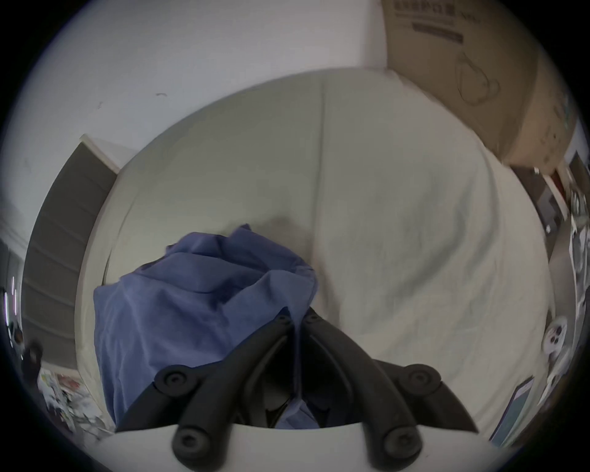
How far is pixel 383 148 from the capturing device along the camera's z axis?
20.2 cm

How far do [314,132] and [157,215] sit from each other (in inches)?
12.11

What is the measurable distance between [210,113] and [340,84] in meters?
0.41

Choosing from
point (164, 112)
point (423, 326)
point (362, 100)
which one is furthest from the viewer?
point (164, 112)

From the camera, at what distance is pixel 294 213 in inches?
7.28

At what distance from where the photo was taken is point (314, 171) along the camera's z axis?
205 mm

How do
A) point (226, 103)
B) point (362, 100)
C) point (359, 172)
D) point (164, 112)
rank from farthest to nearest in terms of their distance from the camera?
point (164, 112), point (226, 103), point (362, 100), point (359, 172)

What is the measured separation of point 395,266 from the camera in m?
0.14

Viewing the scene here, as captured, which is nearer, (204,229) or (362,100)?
(204,229)

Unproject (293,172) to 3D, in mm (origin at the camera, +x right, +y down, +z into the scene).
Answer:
(-2, -81, 212)

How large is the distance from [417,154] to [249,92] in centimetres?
55.6

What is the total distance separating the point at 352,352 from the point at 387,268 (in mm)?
101

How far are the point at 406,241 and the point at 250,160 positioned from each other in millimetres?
234

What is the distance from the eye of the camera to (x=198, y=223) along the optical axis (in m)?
0.21

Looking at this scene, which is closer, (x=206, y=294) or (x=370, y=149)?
(x=206, y=294)

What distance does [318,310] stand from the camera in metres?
0.14

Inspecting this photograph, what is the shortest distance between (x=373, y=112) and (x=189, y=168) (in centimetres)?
36.8

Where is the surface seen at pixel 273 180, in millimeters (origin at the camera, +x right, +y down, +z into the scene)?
(-28, -71, 214)

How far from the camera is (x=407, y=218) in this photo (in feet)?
0.51

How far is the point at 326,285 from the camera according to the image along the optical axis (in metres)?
0.15

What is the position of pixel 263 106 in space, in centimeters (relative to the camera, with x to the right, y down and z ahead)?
(-7.5, -31.4, 34.3)

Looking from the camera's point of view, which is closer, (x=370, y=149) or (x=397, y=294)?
(x=397, y=294)

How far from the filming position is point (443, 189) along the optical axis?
15.7cm
